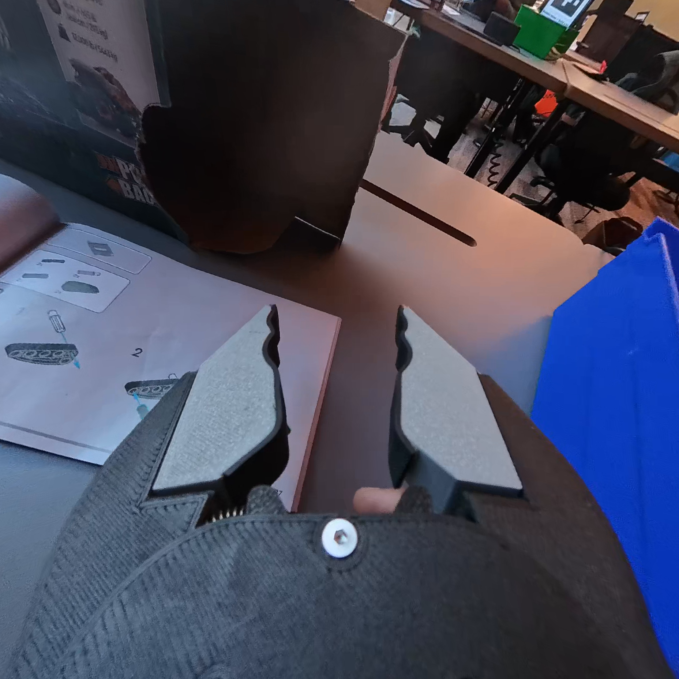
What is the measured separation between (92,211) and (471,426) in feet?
0.895

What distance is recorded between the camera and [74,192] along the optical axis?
0.696 ft

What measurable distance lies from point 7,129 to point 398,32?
9.73 inches

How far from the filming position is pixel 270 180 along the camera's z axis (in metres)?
0.215

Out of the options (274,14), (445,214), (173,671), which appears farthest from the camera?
(445,214)

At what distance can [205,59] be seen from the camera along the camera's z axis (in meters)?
0.134

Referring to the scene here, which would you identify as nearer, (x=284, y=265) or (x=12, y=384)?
(x=12, y=384)

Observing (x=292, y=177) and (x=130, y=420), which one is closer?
(x=130, y=420)

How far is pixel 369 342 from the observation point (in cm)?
21.6

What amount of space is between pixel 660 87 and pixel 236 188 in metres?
2.304

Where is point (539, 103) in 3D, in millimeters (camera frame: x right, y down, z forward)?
(1905, -2241, 2765)

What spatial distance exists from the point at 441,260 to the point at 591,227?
2.742 meters

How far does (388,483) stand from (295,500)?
0.174 feet

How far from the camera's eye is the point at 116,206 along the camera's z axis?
210 millimetres

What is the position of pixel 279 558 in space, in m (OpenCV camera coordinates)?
(-0.010, 0.035, 0.048)

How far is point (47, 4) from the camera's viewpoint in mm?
127

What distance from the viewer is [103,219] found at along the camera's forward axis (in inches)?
8.16

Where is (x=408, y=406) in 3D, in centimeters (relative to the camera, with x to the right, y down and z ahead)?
(1.9, 1.8, 8.0)

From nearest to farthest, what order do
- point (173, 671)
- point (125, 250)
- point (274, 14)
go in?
point (173, 671)
point (274, 14)
point (125, 250)

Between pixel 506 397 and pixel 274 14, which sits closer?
pixel 506 397

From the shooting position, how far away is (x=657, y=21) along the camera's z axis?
334.2cm

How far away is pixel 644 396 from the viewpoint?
13.6 cm

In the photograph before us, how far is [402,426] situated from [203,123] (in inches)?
7.37
